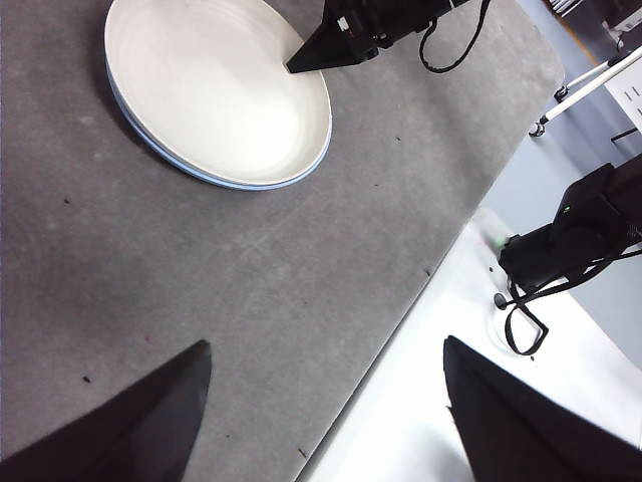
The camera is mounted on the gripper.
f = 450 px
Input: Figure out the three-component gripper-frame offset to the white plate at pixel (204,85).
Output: Left 4.4 inches / up 2.3 inches / forward 12.8 inches
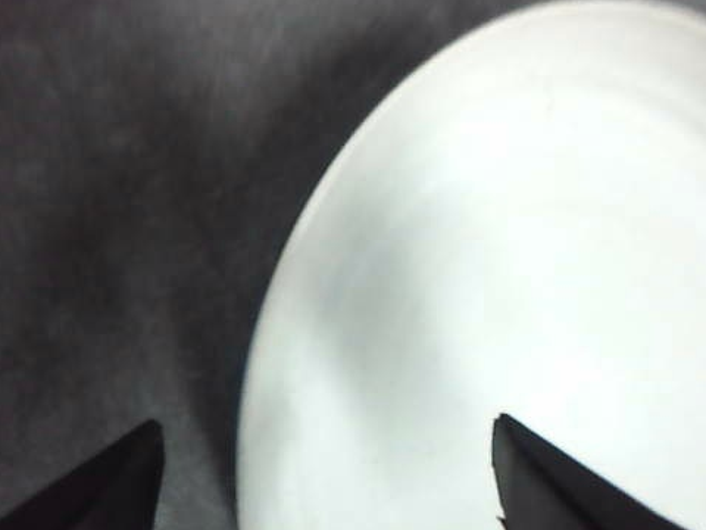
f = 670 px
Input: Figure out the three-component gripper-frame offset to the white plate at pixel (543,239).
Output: Right 2.4 inches / up 0.5 inches / forward 3.1 inches
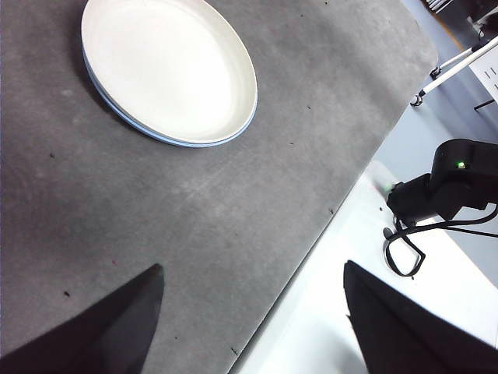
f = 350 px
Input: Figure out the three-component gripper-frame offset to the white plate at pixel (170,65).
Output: Left 4.0 inches / up 2.3 inches / forward 13.2 inches
